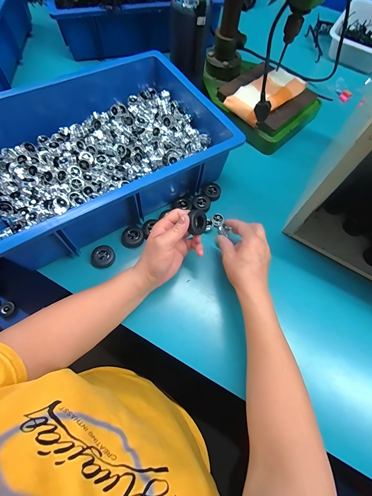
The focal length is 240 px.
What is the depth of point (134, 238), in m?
0.42
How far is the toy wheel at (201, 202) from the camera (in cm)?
46.9
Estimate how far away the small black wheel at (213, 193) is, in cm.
48.5
